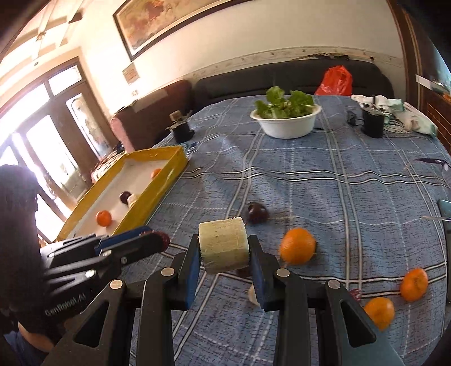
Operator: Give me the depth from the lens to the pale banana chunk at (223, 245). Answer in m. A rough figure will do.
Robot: Approximately 0.10 metres
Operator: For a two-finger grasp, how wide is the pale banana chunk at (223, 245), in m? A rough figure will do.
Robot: Approximately 0.03 metres
